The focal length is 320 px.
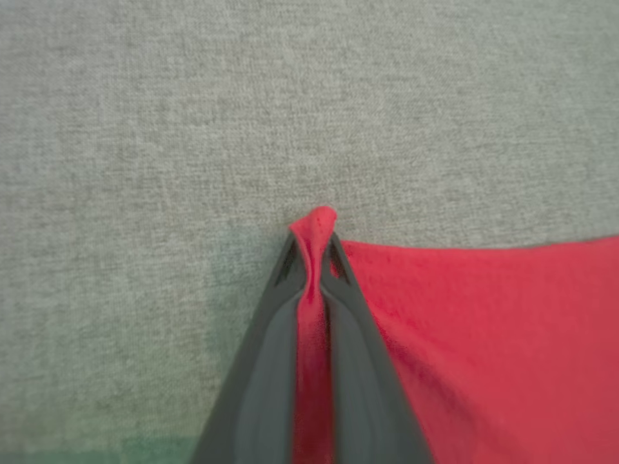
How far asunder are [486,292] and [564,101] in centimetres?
8.8

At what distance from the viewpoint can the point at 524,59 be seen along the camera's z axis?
0.404 feet

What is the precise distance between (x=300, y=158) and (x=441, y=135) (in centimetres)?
5.1

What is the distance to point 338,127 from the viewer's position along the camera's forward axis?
0.330 ft

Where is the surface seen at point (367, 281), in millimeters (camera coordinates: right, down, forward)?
(17, 15, 94)

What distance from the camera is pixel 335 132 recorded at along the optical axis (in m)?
0.100

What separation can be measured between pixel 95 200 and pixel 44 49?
5.1 centimetres

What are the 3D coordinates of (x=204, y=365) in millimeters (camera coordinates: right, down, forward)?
(-27, 35, 83)

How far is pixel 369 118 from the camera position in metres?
0.103

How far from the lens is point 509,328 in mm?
100

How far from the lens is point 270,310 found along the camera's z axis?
0.238 feet

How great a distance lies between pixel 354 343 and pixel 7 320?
8.6cm

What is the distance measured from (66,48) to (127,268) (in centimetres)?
7.0

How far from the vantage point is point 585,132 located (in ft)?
0.400

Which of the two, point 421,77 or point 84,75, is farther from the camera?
point 421,77

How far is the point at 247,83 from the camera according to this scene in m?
0.097

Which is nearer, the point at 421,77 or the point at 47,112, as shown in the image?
the point at 47,112

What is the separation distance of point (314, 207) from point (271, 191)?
0.014 meters

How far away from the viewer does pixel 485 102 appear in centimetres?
11.5

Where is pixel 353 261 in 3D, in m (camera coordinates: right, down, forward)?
(0.013, 0.009, 0.094)

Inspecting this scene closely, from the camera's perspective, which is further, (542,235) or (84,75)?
(542,235)
